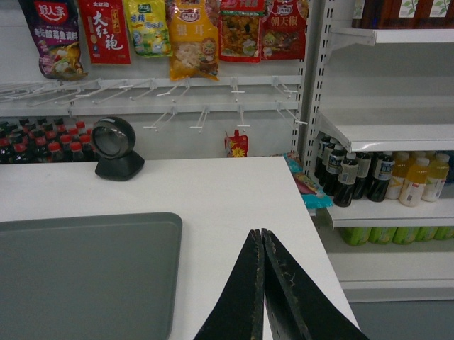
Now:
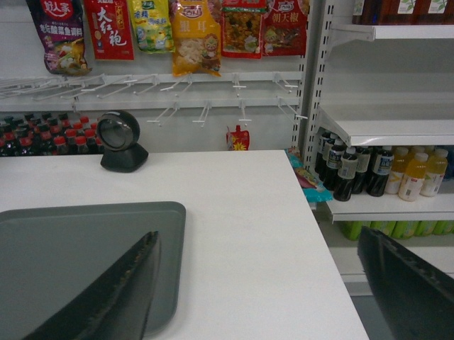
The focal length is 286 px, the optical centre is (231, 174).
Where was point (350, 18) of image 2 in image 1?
[349, 21]
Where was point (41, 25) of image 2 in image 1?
[36, 29]
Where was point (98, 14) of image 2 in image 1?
[94, 18]
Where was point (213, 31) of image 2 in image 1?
[211, 35]
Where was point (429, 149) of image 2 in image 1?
[430, 154]
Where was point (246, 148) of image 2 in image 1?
[245, 153]
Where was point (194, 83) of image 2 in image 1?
[191, 87]
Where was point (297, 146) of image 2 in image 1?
[296, 150]
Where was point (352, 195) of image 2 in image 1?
[352, 201]
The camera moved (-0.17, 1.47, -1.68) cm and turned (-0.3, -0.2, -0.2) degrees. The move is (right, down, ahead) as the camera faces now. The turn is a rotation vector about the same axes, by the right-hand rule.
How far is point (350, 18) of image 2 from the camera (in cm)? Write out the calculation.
Match in image 1: (349, 21)
Lens distortion: small
Without the rotation = (349, 21) rotated by (0.3, 0.2, 0.2) degrees = (351, 19)
Shift in x = 351 - 350 = 1 px, too small to triangulate
Estimated depth ~ 98.1 cm
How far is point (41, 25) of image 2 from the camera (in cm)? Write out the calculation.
Match in image 1: (36, 29)
Lens distortion: small
Without the rotation = (36, 29) rotated by (0.3, 0.2, 0.2) degrees = (37, 27)
Shift in x = 37 - 41 = -4 px, too small to triangulate
Estimated depth ~ 93.5 cm
